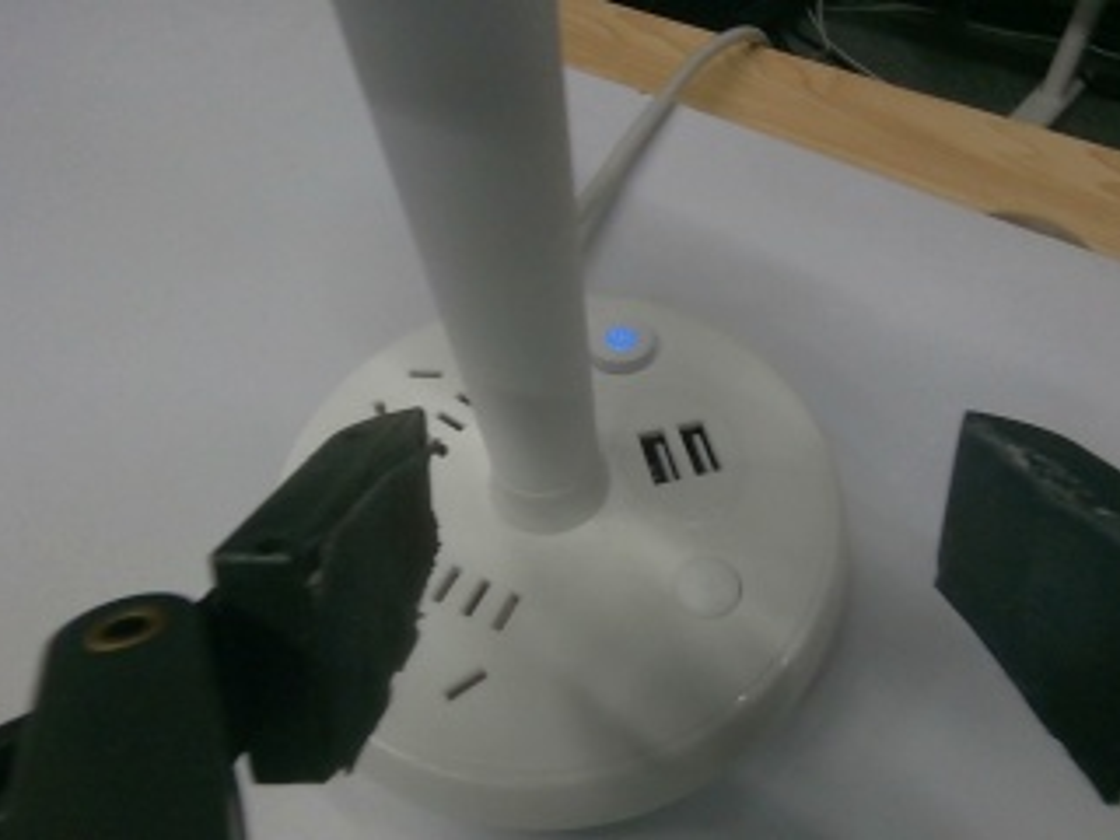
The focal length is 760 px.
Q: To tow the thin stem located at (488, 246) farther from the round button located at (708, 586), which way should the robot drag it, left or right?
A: Left
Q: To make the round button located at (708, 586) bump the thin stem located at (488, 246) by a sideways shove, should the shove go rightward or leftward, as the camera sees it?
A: Leftward
